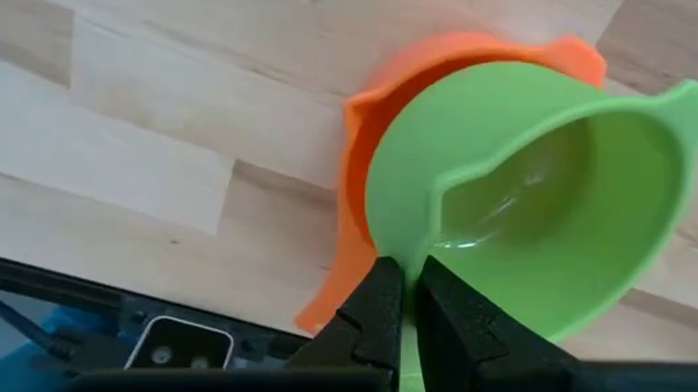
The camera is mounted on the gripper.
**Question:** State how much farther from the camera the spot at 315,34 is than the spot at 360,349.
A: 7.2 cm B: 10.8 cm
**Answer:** B

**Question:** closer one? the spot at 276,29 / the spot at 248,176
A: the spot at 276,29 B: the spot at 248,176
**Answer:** A

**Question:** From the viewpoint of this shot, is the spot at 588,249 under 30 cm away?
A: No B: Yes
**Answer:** B

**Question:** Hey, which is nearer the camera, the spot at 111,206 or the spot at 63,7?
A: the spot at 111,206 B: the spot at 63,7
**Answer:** B

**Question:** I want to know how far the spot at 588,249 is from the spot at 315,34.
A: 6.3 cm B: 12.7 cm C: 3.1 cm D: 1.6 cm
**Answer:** B

